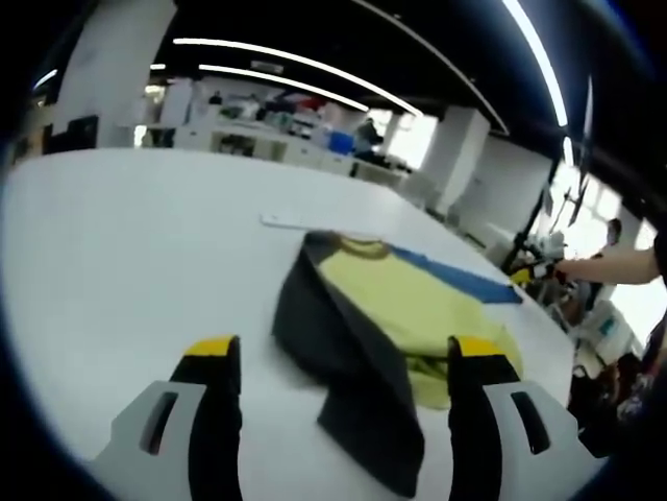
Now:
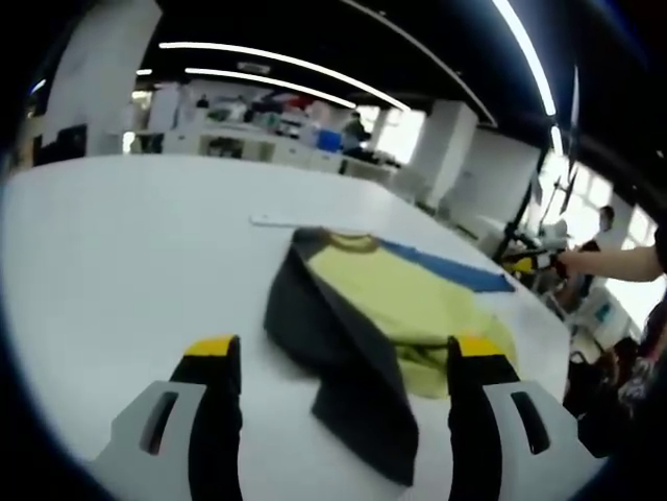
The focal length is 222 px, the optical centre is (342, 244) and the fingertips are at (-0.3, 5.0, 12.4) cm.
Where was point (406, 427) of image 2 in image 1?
[412, 438]
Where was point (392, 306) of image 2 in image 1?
[402, 314]
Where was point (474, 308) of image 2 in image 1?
[483, 319]
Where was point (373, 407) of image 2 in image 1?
[381, 418]
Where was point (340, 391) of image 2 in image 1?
[348, 402]
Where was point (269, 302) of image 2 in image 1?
[278, 306]
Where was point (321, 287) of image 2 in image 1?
[332, 294]
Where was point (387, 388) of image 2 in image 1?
[395, 400]
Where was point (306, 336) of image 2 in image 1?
[315, 342]
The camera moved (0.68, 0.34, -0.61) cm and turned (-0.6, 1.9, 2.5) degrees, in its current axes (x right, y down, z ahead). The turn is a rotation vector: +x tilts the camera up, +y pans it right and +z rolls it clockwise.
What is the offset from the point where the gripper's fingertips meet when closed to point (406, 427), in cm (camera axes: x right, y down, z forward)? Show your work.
Same point in image 1: (412, 438)
Lens distortion: too large to triangulate
Depth by eye ~ 12.9 cm
Right of the camera ~ 5.1 cm
Down from the camera ~ 14.8 cm
Offset = (right, down, depth) - fingertips = (5.1, 14.8, 12.9) - (-0.3, 5.0, 12.4) = (5.4, 9.8, 0.5) cm
Between the fingers? no
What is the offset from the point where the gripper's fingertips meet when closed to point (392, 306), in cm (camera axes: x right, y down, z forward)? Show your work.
Same point in image 1: (402, 314)
Lens distortion: small
Corrected for the turn = (402, 314) rotated by (0.6, -1.9, -2.5) degrees = (397, 308)
Parallax in x = 397 - 392 = 5 px, too small to triangulate
Depth by eye ~ 28.3 cm
Right of the camera ~ 6.6 cm
Down from the camera ~ 8.2 cm
Offset = (right, down, depth) - fingertips = (6.6, 8.2, 28.3) - (-0.3, 5.0, 12.4) = (6.9, 3.2, 15.9) cm
Between the fingers? no
